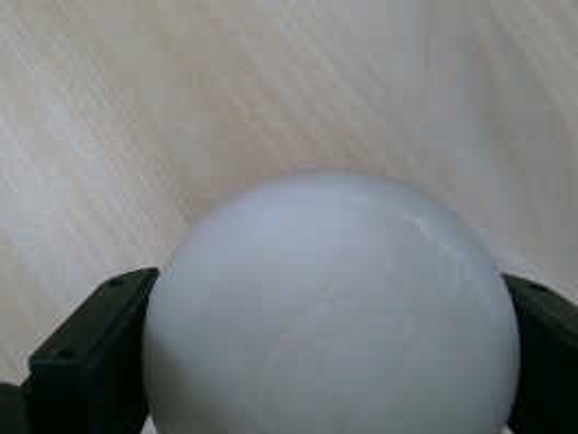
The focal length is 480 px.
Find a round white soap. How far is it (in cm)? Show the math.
Position in the image: (331, 340)
Edges: (145, 348), (517, 348)
Span in the image = 517 - 145 = 372 px
True span ≈ 6.0 cm
Distance = focal length · true span / span in the image = 480 · 6.0 / 372 = 7.7 cm
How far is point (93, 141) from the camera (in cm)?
14.4
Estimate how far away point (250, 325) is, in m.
0.072
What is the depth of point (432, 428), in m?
0.071
